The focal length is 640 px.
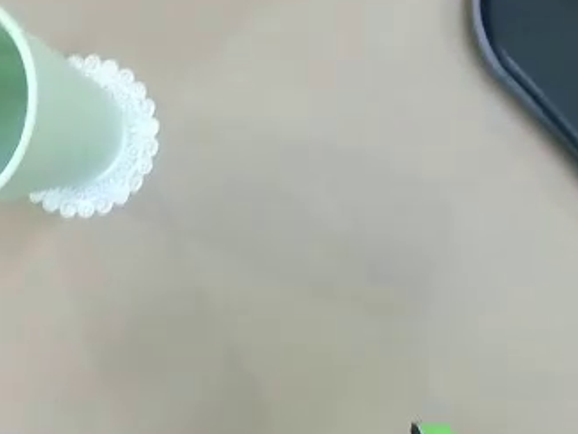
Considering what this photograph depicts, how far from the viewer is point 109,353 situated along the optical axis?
37.7 cm

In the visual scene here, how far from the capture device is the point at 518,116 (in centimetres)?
37.0

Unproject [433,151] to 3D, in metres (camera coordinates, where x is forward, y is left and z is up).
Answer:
(0.371, -0.085, 0.039)

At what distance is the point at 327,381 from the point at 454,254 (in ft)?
0.354

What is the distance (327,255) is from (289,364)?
0.225ft

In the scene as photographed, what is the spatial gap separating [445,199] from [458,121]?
47 millimetres

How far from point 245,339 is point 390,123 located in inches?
6.03

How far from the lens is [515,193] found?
1.222 feet

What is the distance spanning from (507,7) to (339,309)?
0.209 metres

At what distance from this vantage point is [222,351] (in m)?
0.377

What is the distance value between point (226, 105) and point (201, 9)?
0.060 meters

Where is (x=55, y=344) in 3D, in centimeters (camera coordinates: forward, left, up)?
(37.6, 14.4, -7.9)

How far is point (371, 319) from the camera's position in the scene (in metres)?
0.376

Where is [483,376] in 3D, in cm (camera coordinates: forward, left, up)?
(37.8, -12.1, -9.7)

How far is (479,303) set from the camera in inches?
14.80

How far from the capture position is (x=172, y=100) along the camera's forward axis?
368 mm

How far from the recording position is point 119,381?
378mm

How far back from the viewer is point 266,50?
367mm
